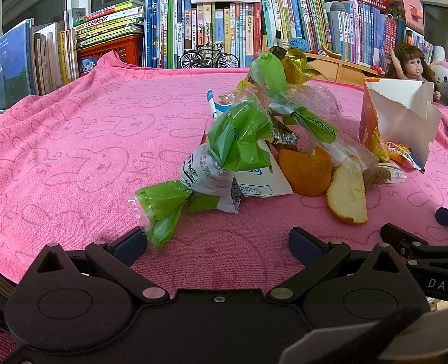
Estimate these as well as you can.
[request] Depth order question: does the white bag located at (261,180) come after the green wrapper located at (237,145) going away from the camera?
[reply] yes
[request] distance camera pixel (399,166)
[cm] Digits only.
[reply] 22.8
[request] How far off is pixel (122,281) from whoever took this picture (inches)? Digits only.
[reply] 2.5
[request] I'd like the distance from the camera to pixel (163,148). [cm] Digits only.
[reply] 24.0
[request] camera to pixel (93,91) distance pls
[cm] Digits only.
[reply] 39.0
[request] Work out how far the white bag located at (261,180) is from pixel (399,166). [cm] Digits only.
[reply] 21.9
